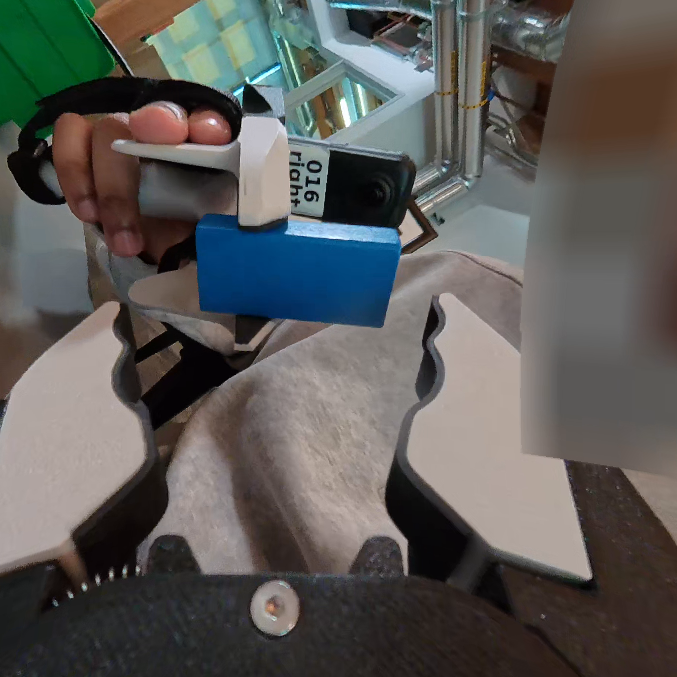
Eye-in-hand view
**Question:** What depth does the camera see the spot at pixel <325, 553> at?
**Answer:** 215 mm.

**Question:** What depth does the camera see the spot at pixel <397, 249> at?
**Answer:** 123 mm.

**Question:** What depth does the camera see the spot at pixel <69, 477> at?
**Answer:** 64 mm.

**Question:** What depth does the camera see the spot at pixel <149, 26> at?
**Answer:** 2111 mm.

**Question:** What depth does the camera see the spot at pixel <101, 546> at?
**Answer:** 60 mm.

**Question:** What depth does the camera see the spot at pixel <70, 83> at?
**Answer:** 234 mm.

